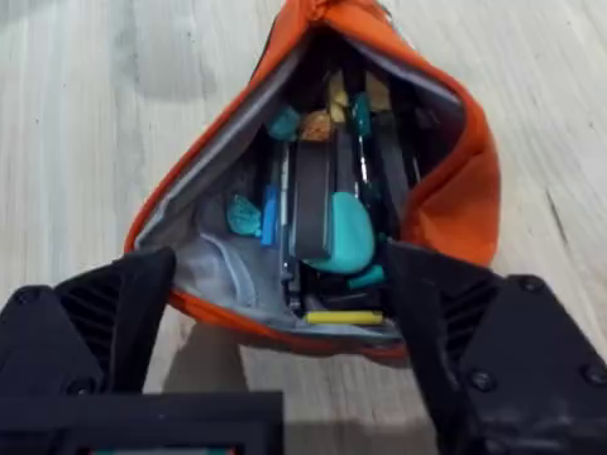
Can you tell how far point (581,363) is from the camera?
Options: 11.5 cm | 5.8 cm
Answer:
11.5 cm
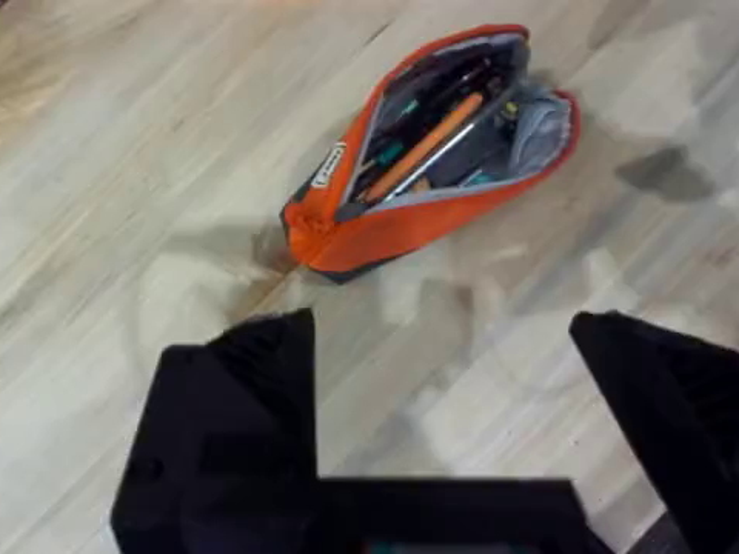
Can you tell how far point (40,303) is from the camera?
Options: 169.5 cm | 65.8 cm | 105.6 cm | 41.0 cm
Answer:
41.0 cm
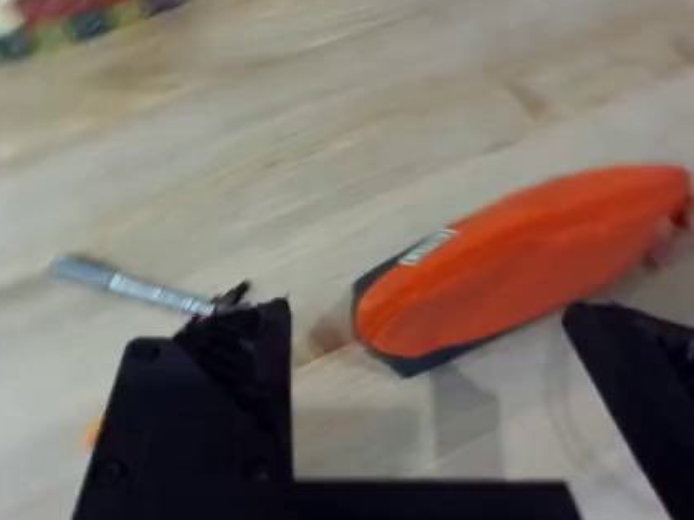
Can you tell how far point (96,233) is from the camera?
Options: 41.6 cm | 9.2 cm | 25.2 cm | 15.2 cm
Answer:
41.6 cm
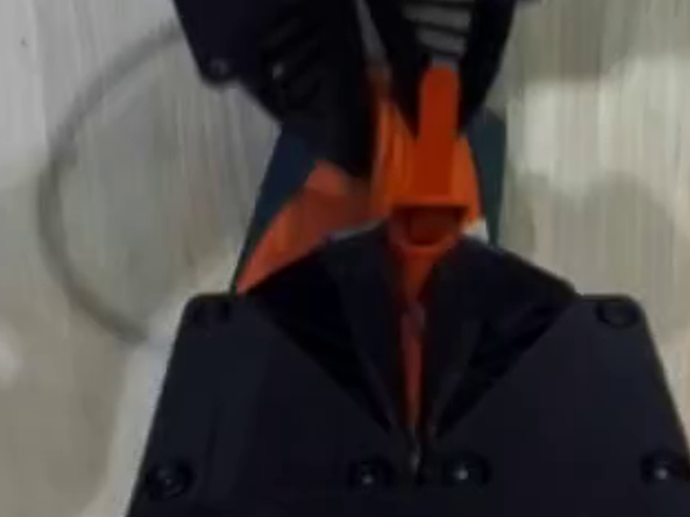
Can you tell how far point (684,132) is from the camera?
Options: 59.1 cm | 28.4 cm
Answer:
28.4 cm
